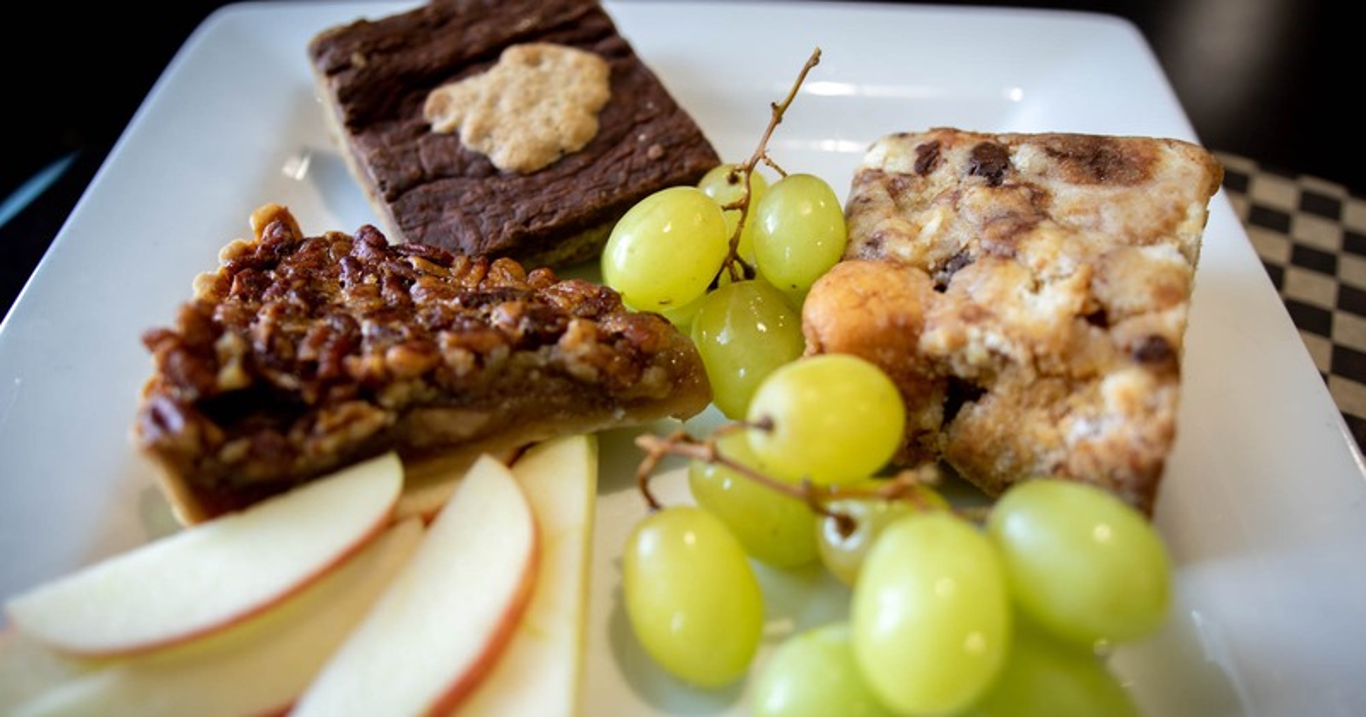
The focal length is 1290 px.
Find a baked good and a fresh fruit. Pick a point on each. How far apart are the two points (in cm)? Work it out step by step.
Baked good: at (390, 364), depth ~ 17.6 cm
Fresh fruit: at (692, 596), depth ~ 16.3 cm
Difference across the image ~ 5.0 cm
Depth difference = 17.6 - 16.3 = 1.3 cm
Straight-line distance = sqrt(difference across the image**2 + depth difference**2) = sqrt(5.0**2 + 1.3**2) = 5.2 cm
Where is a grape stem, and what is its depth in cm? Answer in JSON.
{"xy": [782, 487], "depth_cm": 16.2}
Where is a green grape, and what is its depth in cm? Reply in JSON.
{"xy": [1081, 560], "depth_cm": 15.1}
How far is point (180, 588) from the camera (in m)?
0.16
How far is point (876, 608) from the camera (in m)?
0.15
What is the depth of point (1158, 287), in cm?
17.9
